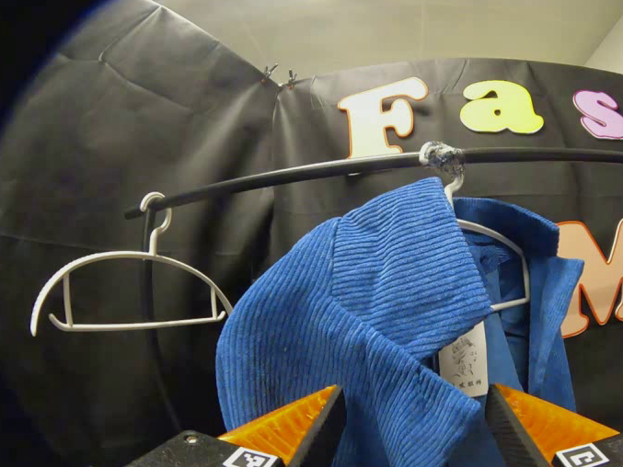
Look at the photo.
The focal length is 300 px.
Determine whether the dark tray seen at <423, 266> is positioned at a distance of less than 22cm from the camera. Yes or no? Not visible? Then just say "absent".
absent
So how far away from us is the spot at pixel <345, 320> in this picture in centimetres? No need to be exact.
That's 14cm.
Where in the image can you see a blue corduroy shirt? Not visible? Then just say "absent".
<368, 323>
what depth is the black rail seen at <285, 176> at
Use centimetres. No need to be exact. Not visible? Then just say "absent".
About 30cm.
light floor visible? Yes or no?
no
